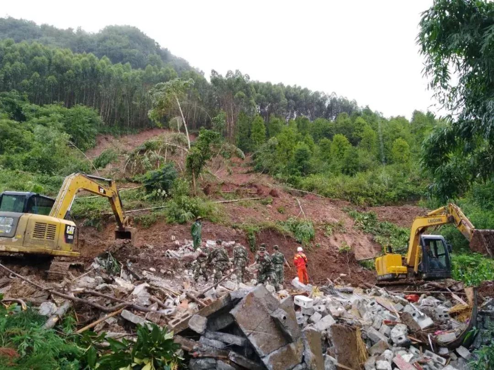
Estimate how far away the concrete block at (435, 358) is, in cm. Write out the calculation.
Edge pixels: (424, 352), (445, 363)
Physical span ~ 35.1 cm
Span in the image = sqrt((445 - 424)**2 + (363 - 352)**2) = 24 px
Focal length ~ 410 px
Distance from the camera = focal length * physical span / span in the image = 410 * 35.1 / 24 = 599.6 cm
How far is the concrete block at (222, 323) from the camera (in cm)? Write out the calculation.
Edge pixels: (206, 328), (232, 316)
Physical span ~ 40.1 cm
Span in the image = sqrt((232 - 206)**2 + (328 - 316)**2) = 29 px
Distance from the camera = focal length * physical span / span in the image = 410 * 40.1 / 29 = 566.9 cm
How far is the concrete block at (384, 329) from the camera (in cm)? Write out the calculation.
Edge pixels: (383, 321), (388, 336)
Physical span ~ 26.5 cm
Span in the image = sqrt((388 - 383)**2 + (336 - 321)**2) = 16 px
Distance from the camera = focal length * physical span / span in the image = 410 * 26.5 / 16 = 679.1 cm
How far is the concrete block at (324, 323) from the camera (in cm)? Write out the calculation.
Edge pixels: (316, 329), (332, 317)
Physical span ~ 30.5 cm
Span in the image = sqrt((332 - 316)**2 + (329 - 317)**2) = 20 px
Distance from the camera = focal length * physical span / span in the image = 410 * 30.5 / 20 = 625.2 cm
